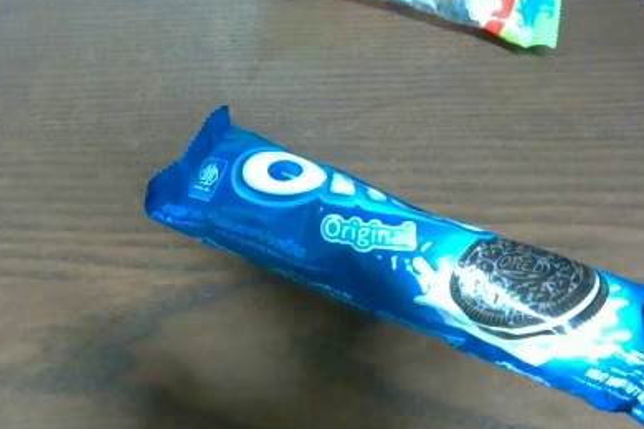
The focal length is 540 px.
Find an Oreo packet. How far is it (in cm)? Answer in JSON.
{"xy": [552, 317], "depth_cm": 16.6}
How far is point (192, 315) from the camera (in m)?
0.211
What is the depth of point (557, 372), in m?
0.170
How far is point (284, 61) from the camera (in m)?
0.257
